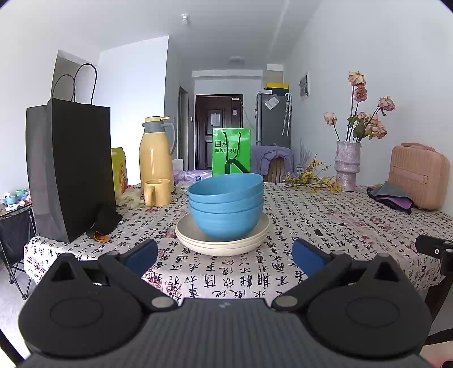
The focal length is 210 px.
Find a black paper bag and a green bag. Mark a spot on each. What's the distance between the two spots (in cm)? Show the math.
Black paper bag: pixel (71, 170), depth ~ 40.5 cm
Green bag: pixel (231, 154), depth ~ 96.7 cm
Offset across the image ~ 41.1 cm
Depth offset = 96.7 - 40.5 = 56.2 cm
Total distance = sqrt(offset across the image**2 + depth offset**2) = sqrt(41.1**2 + 56.2**2) = 69.6 cm
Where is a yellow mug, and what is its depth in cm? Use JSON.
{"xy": [157, 192], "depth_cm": 68.7}
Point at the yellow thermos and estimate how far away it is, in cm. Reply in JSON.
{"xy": [156, 153], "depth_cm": 80.4}
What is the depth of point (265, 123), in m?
3.492
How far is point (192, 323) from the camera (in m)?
0.050
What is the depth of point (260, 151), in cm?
166.6
